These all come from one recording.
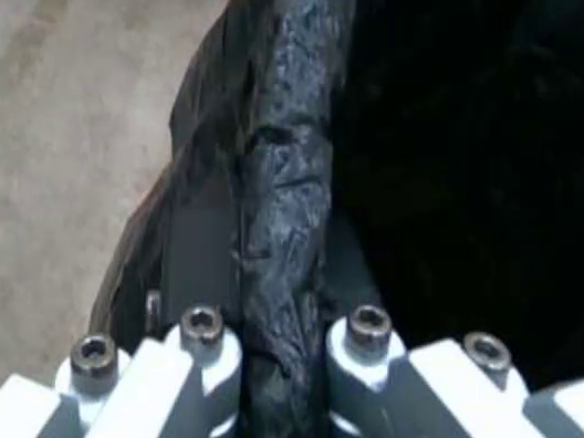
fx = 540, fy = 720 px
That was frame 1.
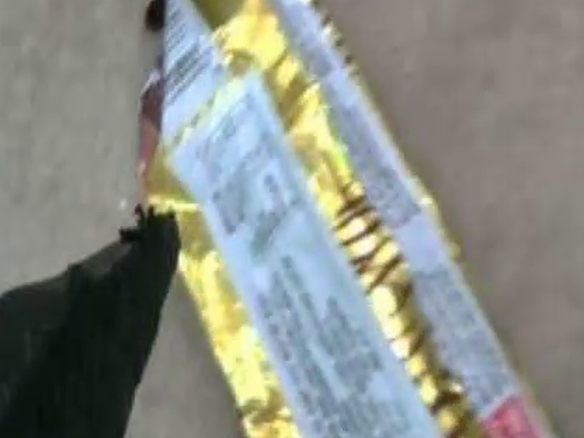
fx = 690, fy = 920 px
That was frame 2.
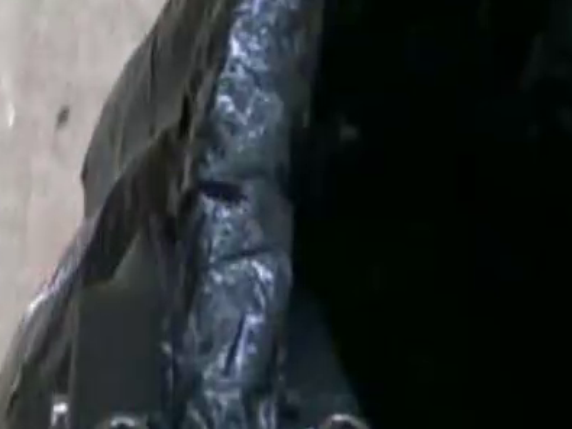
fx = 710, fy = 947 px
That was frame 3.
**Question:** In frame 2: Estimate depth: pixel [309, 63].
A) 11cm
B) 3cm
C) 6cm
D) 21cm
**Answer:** D

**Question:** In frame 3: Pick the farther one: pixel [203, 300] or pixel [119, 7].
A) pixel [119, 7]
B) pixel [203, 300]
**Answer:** A

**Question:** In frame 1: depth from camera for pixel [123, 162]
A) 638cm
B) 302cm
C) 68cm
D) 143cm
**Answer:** C

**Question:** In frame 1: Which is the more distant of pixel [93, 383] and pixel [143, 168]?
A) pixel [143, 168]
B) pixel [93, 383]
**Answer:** A

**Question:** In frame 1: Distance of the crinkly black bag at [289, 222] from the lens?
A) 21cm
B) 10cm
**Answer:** B

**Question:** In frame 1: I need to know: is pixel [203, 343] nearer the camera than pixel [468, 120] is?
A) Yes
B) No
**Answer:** A

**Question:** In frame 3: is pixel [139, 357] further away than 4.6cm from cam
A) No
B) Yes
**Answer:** B

